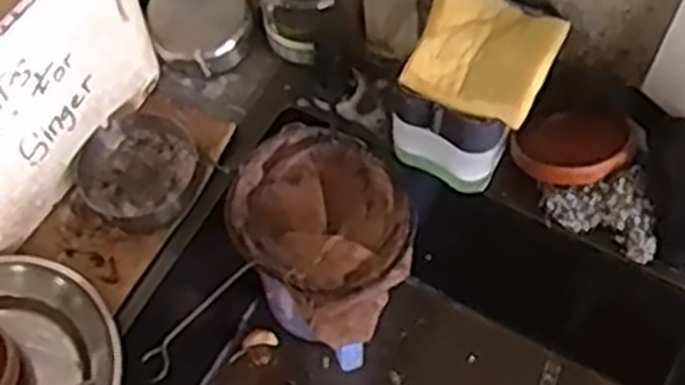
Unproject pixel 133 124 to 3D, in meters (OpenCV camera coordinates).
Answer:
(-0.185, -0.060, 0.796)

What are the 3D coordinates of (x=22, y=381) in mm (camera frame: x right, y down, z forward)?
(-239, 140, 684)

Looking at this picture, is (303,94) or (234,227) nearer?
(234,227)

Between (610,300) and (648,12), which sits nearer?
(648,12)

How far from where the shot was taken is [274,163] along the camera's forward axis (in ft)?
2.540

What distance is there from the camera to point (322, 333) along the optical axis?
2.366ft

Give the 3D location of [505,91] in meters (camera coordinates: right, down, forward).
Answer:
(0.119, -0.074, 0.661)

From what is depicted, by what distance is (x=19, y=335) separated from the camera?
716 millimetres

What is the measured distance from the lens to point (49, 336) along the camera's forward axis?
71.9cm

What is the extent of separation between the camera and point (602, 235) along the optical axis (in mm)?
736

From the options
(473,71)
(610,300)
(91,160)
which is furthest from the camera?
(610,300)

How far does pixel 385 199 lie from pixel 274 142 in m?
0.110

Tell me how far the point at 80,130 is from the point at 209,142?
110 millimetres

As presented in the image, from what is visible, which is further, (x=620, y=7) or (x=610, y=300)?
(x=610, y=300)

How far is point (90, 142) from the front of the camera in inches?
30.28

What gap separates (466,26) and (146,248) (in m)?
0.314

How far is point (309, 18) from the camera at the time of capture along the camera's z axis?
0.786m

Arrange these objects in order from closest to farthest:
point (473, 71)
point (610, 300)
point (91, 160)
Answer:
1. point (473, 71)
2. point (91, 160)
3. point (610, 300)

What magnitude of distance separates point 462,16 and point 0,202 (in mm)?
386

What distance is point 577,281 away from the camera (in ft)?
3.037

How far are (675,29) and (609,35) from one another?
77 millimetres

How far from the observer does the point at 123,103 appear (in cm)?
78.3

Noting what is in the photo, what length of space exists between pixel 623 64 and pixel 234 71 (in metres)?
0.347
